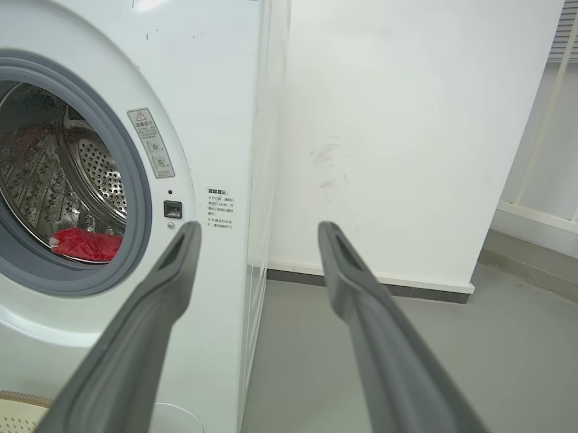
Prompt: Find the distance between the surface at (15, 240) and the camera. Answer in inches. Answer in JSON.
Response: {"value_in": 17.8}

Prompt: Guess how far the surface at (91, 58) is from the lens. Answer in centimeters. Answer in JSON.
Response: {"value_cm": 29.7}

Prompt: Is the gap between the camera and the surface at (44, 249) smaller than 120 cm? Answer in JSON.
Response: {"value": true}

